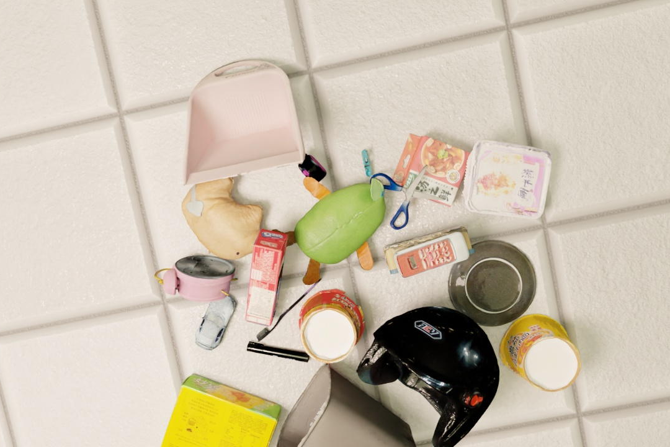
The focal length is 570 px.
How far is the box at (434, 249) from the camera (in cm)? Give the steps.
Endpoints: (386, 263), (470, 241)
Actual size ≈ 17.0 cm
Size in pixels = √((470 − 386)² + (263 − 241)²) = 87 px
Depth = focal length × actual size / size in pixels = 570 × 17.0 / 87 = 111.4 cm
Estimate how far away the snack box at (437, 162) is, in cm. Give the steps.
Endpoints: (400, 157), (462, 181)
Actual size ≈ 13.1 cm
Size in pixels = √((462 − 400)² + (181 − 157)²) = 66 px
Depth = focal length × actual size / size in pixels = 570 × 13.1 / 66 = 113.1 cm
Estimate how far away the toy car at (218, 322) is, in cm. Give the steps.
Endpoints: (228, 295), (205, 349)
Actual size ≈ 12.3 cm
Size in pixels = √((228 − 205)² + (349 − 295)²) = 59 px
Depth = focal length × actual size / size in pixels = 570 × 12.3 / 59 = 118.8 cm
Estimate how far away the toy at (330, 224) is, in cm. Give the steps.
Endpoints: (309, 176), (309, 285)
Actual size ≈ 21.4 cm
Size in pixels = 285 − 176 = 109 px
Depth = focal length × actual size / size in pixels = 570 × 21.4 / 109 = 111.9 cm
